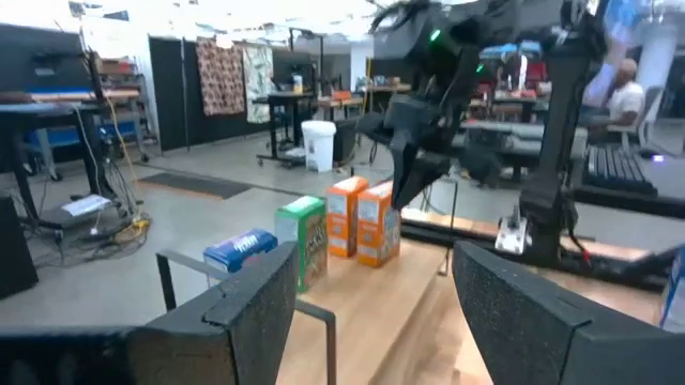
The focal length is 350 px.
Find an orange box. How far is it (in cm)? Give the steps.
Pixel: (379, 217)
Opposite edges: (378, 185), (378, 265)
Size in pixels = 265 − 185 = 80 px
Physical size ≈ 13.1 cm
Depth = focal length × physical size ÷ size in pixels = 350 × 13.1 ÷ 80 = 57.3 cm
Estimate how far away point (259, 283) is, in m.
0.07
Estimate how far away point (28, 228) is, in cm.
265.9
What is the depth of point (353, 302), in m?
0.48
